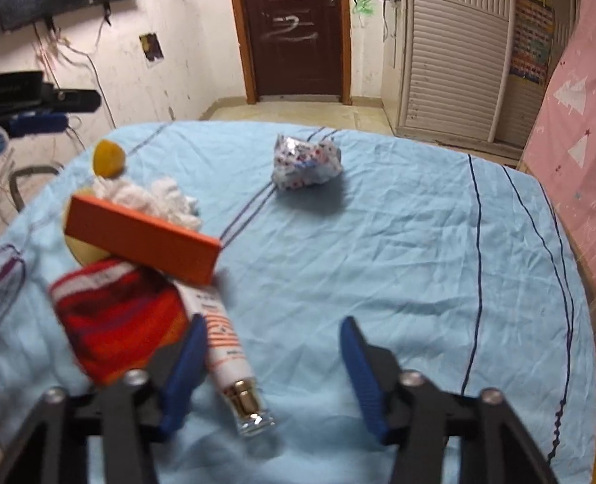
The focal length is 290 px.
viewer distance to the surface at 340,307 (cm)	15.3
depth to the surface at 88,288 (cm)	10.7
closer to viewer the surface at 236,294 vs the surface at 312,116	surface at 236,294
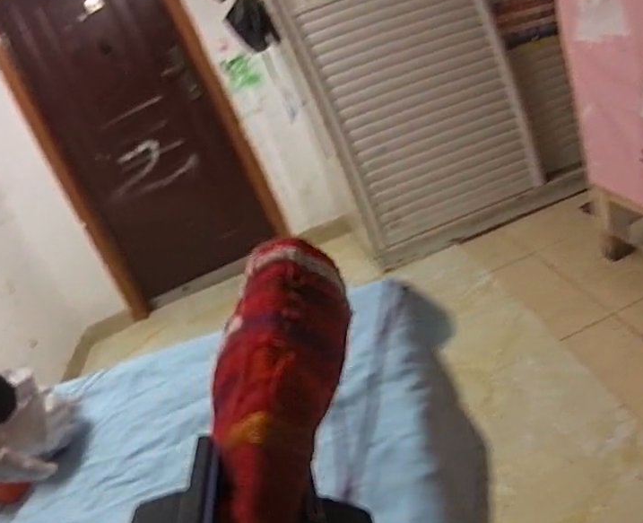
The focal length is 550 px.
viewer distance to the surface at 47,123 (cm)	237.2
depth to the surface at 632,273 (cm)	154.3
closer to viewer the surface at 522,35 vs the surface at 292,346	surface at 292,346
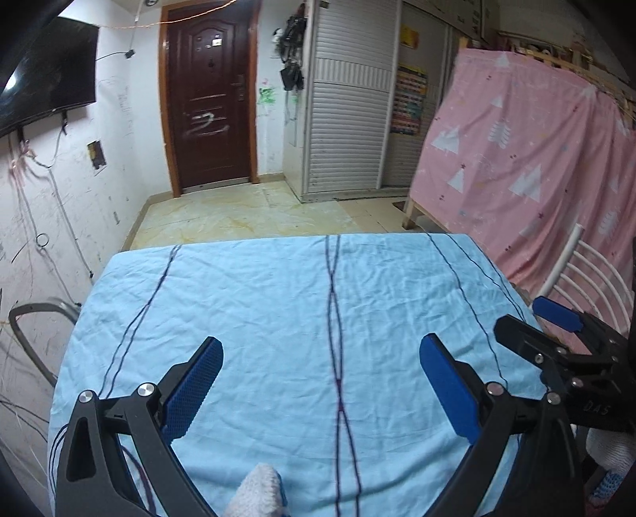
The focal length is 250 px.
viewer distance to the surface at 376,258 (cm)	30.1
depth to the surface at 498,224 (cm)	107.6
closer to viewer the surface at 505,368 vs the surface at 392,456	surface at 392,456
